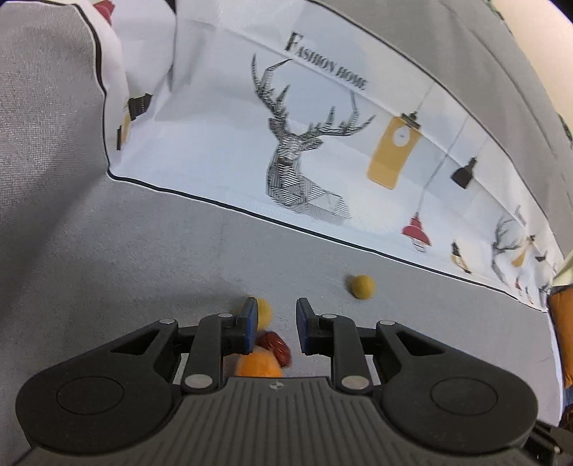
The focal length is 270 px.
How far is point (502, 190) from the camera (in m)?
0.421
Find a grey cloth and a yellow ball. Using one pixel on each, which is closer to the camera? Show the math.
Grey cloth: pixel (100, 257), depth ≈ 18.4 cm
Yellow ball: pixel (362, 287), depth ≈ 27.5 cm
Comparison: 18.4 < 27.5
Closer: grey cloth
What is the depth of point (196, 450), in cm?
3.8
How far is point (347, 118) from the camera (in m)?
0.342
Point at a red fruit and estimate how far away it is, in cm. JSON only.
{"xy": [269, 340], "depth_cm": 19.9}
